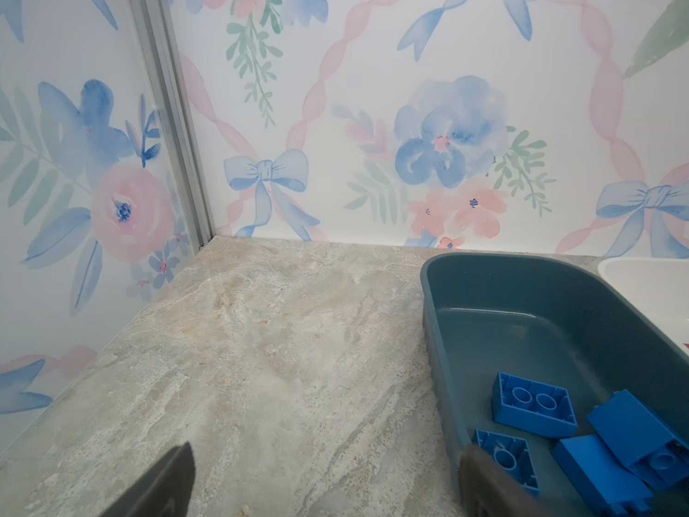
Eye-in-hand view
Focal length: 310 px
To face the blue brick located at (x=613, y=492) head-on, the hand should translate 17.8 centimeters to the right and 10.3 centimeters down.
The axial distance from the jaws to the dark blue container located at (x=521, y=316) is 22.1 centimeters.
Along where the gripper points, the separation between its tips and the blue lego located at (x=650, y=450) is 6.1 centimeters.
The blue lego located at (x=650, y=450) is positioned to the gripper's right.
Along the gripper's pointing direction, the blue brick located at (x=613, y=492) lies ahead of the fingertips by 5.2 centimeters.
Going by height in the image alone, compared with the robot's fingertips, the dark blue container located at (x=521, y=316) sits higher.
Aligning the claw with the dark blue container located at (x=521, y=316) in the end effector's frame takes 21.6 centimeters to the right and 9.2 centimeters down.
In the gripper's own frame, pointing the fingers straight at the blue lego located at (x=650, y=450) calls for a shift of 19.8 centimeters to the right and 8.0 centimeters down.
